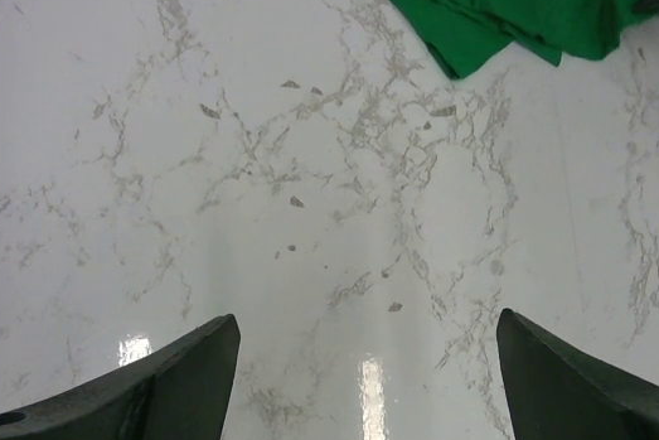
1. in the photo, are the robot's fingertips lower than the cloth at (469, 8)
yes
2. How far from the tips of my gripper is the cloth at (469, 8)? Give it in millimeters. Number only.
373
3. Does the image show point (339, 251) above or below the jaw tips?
above
